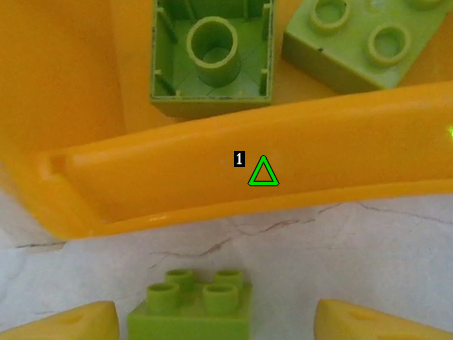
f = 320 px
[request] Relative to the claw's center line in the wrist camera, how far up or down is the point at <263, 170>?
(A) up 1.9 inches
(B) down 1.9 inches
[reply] (A) up 1.9 inches
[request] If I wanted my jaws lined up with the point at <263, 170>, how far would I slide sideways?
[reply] right 0.4 inches
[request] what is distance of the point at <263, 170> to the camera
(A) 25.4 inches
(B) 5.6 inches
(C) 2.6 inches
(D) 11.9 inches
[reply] (C) 2.6 inches
